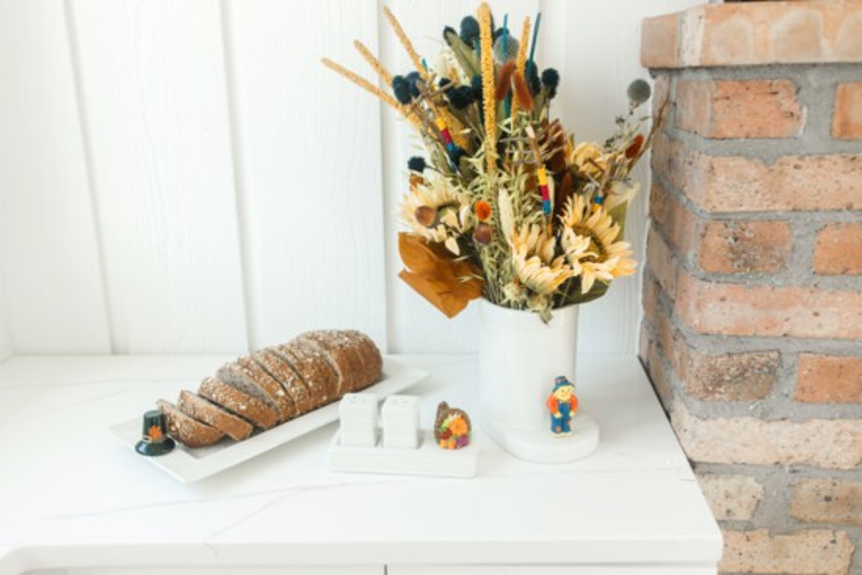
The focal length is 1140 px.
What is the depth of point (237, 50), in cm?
154.3
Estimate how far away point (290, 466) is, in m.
1.333
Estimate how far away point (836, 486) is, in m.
1.353
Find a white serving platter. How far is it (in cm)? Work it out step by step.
Position in the image: (267, 439)
Endpoints: (132, 455), (427, 376)
Apparent size = √((427 − 132)² + (455 − 376)²) = 305 px
Physical size ≈ 35.6 cm
Distance = focal length × physical size ÷ apparent size = 1140 × 35.6 ÷ 305 = 133.1 cm
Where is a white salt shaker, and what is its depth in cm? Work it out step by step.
Position in the image: (359, 420)
Endpoints: (358, 445), (359, 394)
Apparent size = √((359 − 358)² + (445 − 394)²) = 51 px
Physical size ≈ 6.0 cm
Distance = focal length × physical size ÷ apparent size = 1140 × 6.0 ÷ 51 = 134.1 cm
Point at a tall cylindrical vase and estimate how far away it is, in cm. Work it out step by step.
Position in the image: (528, 383)
Endpoints: (511, 309), (547, 462)
Apparent size = √((547 − 511)² + (462 − 309)²) = 157 px
Physical size ≈ 18.6 cm
Distance = focal length × physical size ÷ apparent size = 1140 × 18.6 ÷ 157 = 135.1 cm
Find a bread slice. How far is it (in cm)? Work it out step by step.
Position in the image: (239, 403)
Endpoints: (201, 383), (278, 422)
Apparent size = √((278 − 201)² + (422 − 383)²) = 86 px
Physical size ≈ 10.3 cm
Distance = focal length × physical size ÷ apparent size = 1140 × 10.3 ÷ 86 = 136.5 cm
